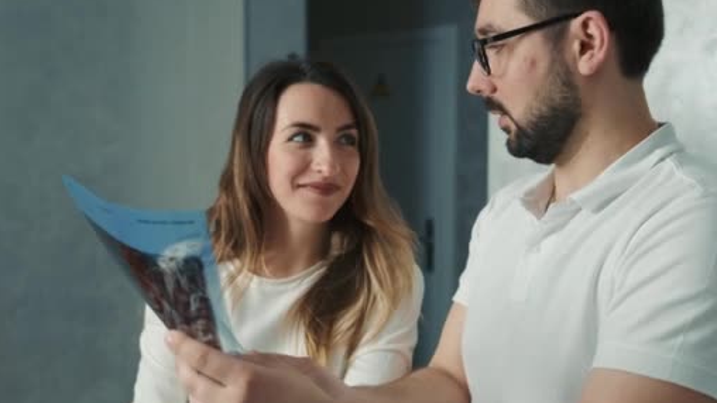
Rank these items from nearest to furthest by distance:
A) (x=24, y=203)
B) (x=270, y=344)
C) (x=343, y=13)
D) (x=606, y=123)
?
(x=606, y=123) < (x=270, y=344) < (x=24, y=203) < (x=343, y=13)

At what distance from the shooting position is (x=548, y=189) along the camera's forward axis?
1.37m

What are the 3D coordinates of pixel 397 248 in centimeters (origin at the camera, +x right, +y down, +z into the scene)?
(8, 10, 192)

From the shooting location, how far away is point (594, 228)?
118 centimetres

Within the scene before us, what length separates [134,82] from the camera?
10.6 ft

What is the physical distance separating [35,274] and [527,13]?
2.30m

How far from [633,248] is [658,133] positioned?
199 millimetres

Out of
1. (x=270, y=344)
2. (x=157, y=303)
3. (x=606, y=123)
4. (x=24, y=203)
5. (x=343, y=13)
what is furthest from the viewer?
(x=343, y=13)

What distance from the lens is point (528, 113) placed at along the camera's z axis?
1.25m

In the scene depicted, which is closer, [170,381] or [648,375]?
[648,375]

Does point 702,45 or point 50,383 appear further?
point 50,383

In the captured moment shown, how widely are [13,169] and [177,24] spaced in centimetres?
80

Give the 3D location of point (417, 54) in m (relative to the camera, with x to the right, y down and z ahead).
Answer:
(0.31, -0.78, 4.72)

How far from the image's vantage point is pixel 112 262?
3.23 m

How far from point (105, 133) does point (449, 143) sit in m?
1.94

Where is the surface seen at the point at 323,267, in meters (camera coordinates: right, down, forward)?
(-0.07, 0.14, 1.88)

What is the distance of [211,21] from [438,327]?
2.06 metres

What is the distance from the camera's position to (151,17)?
3.27 metres

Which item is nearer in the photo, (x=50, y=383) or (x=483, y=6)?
(x=483, y=6)

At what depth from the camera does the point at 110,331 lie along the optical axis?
10.6 ft

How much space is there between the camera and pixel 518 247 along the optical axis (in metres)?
1.32

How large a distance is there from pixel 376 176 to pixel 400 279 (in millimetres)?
275

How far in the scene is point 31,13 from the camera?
3019mm
